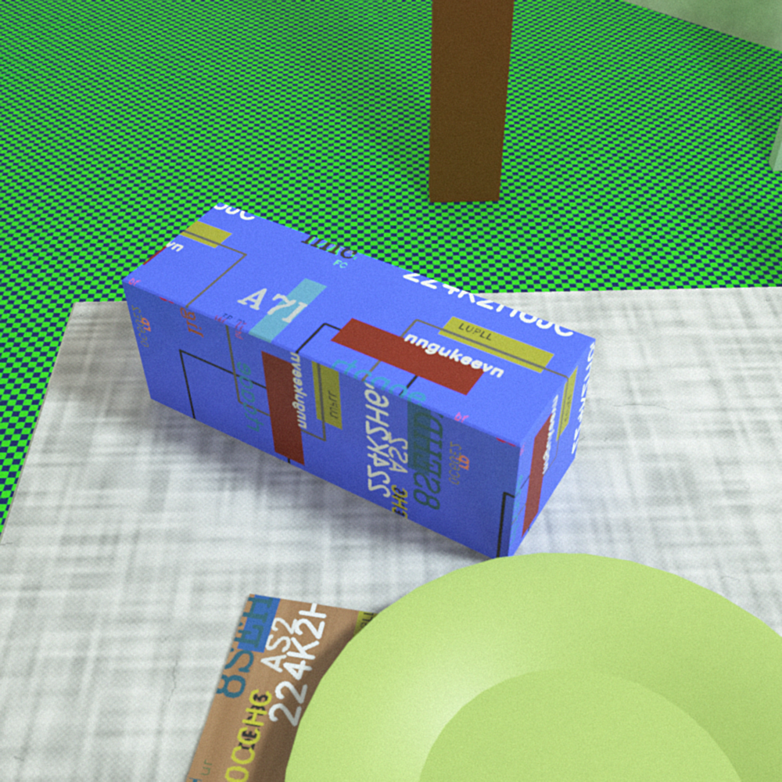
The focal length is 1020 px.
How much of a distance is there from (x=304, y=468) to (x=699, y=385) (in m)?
0.193

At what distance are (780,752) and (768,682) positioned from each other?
0.024m

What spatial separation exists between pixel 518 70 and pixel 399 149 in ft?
1.615

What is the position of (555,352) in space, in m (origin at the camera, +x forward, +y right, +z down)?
(0.395, 0.064, -0.015)

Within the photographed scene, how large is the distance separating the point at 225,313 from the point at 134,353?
11.0 cm

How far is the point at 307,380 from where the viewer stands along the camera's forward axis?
40.4 centimetres

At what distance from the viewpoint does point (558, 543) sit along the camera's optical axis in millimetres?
419

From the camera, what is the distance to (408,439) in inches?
15.47

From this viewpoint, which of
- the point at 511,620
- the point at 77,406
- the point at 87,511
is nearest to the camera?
the point at 511,620

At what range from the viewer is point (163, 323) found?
0.435 metres

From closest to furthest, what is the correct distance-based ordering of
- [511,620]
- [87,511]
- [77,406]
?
1. [511,620]
2. [87,511]
3. [77,406]

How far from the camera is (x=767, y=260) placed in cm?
205.5

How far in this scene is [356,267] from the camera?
0.435 m

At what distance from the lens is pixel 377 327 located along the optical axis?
1.335 ft

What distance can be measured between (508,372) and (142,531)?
0.167m

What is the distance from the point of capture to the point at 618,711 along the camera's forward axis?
360 mm

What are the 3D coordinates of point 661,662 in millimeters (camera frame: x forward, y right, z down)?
(369, 98, 99)

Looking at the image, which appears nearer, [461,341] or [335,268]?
[461,341]

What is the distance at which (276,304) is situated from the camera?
0.418 metres

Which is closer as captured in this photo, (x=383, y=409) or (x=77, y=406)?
(x=383, y=409)

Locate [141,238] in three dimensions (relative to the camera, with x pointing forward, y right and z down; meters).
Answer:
(2.129, -0.524, -0.319)

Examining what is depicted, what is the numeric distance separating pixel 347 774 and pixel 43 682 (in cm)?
12.3
